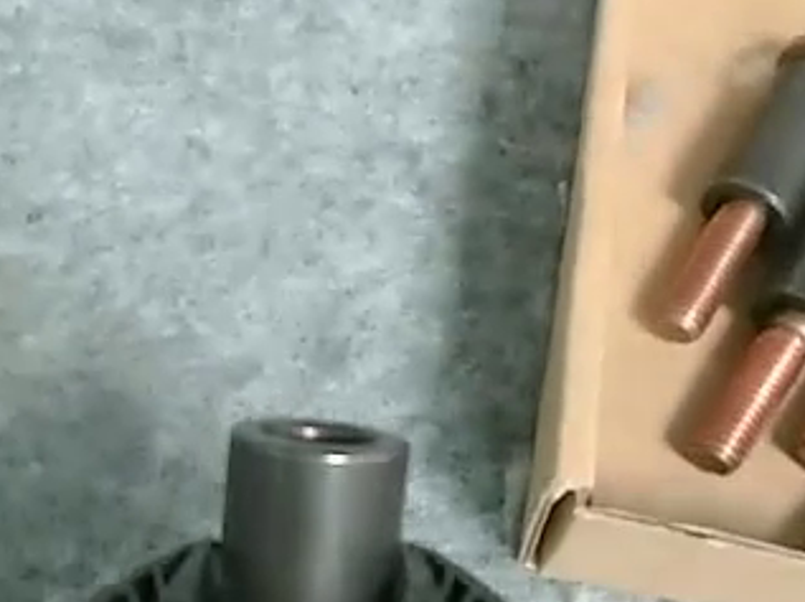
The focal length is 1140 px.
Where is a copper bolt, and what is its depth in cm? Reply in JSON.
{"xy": [780, 349], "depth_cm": 20.7}
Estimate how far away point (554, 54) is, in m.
0.250
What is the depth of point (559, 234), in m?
0.230
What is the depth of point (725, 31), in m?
0.251
